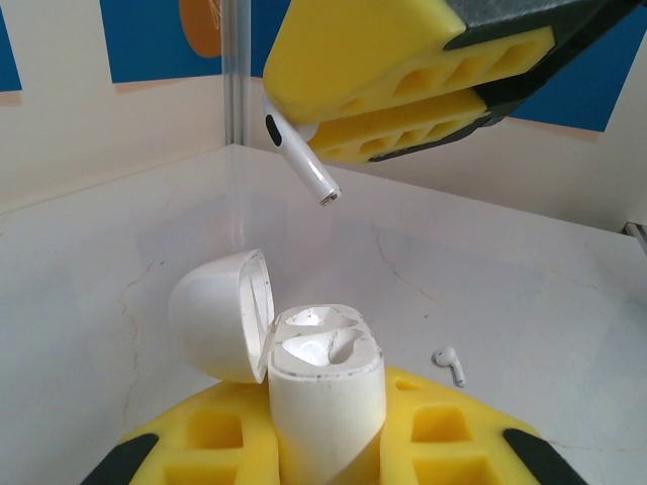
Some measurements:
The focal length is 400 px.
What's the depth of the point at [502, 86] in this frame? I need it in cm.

11.8 centimetres

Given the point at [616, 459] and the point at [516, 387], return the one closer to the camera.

The point at [616, 459]

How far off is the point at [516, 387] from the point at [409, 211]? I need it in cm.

31.8 centimetres

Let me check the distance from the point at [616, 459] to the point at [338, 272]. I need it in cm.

25.8 centimetres

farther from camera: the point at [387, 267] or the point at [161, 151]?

The point at [161, 151]

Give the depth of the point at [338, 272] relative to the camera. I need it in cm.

41.2 centimetres

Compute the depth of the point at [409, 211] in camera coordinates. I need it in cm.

57.2 centimetres

